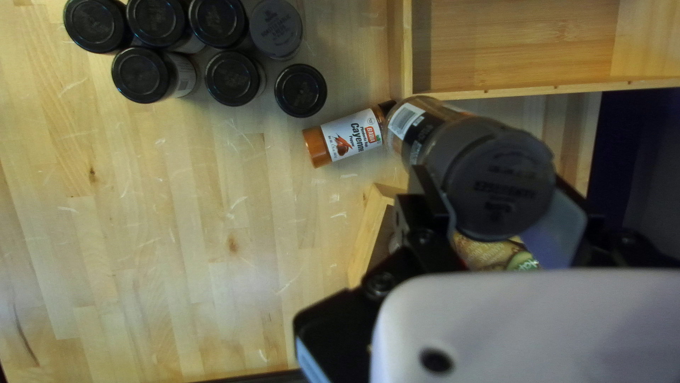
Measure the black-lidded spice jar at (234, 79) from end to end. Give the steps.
Physical span ≈ 4.7 cm
Opposite edges: (207, 66), (261, 93)
Span in the image = √((261 − 207)² + (93 − 66)²) = 60 px
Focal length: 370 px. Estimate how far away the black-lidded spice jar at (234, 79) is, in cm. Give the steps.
Depth = focal length × physical span / span in the image = 370 × 4.7 / 60 = 29.0 cm
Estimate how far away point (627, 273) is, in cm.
9.0
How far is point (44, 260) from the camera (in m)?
0.438
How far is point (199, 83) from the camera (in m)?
0.401
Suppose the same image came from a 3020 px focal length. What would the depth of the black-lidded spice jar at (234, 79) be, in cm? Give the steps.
Depth = focal length × physical span / span in the image = 3020 × 4.7 / 60 = 236.6 cm
